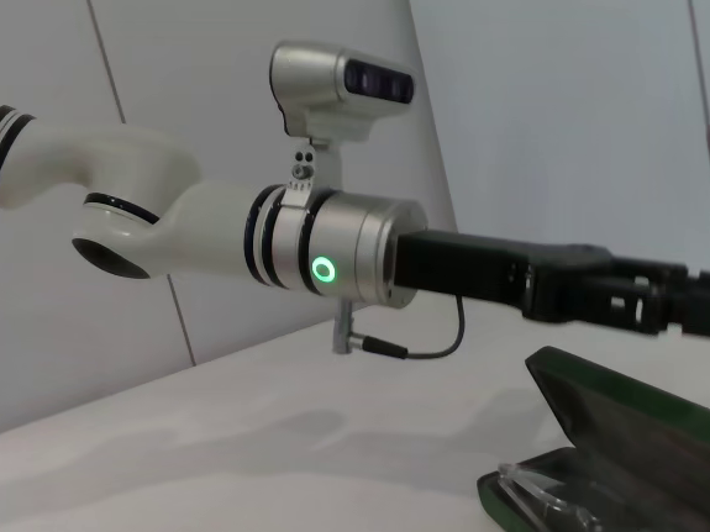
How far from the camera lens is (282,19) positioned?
32.02 inches

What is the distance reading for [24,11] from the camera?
708 mm

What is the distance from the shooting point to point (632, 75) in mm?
619

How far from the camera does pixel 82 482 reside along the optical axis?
1.948 feet

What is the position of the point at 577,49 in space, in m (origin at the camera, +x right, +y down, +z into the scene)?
(0.195, -0.190, 0.660)

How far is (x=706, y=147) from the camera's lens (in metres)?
0.586

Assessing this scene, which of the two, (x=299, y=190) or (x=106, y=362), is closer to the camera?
(x=299, y=190)

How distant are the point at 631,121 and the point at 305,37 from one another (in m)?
0.370

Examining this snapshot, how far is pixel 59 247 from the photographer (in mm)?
756

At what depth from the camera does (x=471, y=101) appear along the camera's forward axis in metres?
0.804

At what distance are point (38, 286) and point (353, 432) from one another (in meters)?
0.375

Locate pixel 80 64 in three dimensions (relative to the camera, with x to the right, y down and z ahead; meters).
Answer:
(-0.267, -0.196, 0.737)

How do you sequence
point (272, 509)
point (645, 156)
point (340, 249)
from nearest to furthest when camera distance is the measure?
point (340, 249) < point (272, 509) < point (645, 156)

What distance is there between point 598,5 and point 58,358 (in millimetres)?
611

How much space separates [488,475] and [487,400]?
0.563 ft

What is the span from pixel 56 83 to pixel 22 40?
0.047 metres

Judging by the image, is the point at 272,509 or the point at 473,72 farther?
the point at 473,72

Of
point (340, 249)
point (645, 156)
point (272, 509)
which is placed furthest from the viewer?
point (645, 156)

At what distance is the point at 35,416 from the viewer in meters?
0.772

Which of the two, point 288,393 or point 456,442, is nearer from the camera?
point 456,442

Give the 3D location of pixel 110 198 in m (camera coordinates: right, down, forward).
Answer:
(-0.139, -0.039, 0.427)

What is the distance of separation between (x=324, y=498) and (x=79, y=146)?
0.267 m

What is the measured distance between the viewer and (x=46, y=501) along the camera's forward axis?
1.880ft
